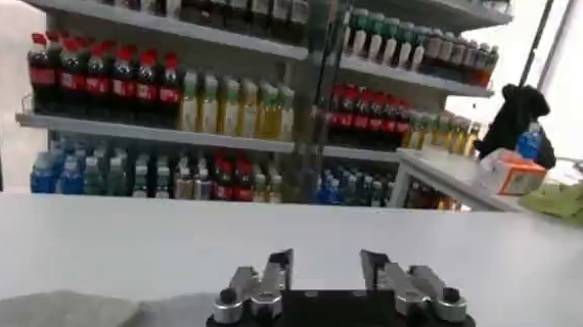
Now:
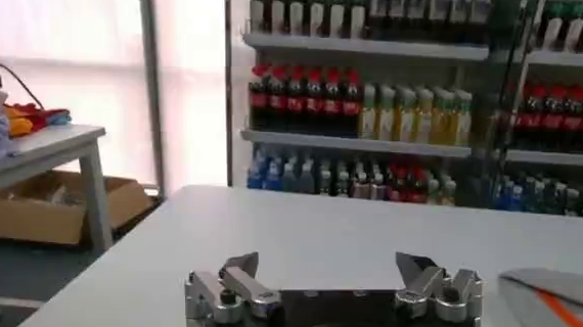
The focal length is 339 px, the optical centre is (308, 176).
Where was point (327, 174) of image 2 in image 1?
[144, 169]
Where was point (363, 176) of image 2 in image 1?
[186, 171]
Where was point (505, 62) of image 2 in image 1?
[320, 64]
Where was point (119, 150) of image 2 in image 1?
out of view
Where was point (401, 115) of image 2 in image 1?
[225, 107]
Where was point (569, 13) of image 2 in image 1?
[371, 28]
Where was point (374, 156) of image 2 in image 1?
[198, 150]
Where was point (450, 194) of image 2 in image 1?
[277, 189]
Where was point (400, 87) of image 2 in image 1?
[223, 77]
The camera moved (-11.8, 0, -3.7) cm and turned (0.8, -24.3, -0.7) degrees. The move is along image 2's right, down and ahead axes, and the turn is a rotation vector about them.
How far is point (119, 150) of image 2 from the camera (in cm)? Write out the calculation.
Match in image 1: out of view, so can't triangulate
Estimated depth ~ 206.8 cm
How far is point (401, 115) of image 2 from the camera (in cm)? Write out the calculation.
Match in image 1: (225, 107)
Lens distortion: small
With the camera's turn undone = (225, 107) rotated by (-0.8, 24.3, 0.7) degrees = (372, 113)
Disparity in x = 372 - 401 = -29 px
Pixels from centre = 372 - 308 = 64 px
Depth = (focal length * move right - pixels from centre * move ahead) / disparity = (339 * (-11.8) - 64 * (-3.7)) / (-29) = (-4000.2 - (-236.8)) / (-29) = -3763.4 / (-29) = 129.8 cm
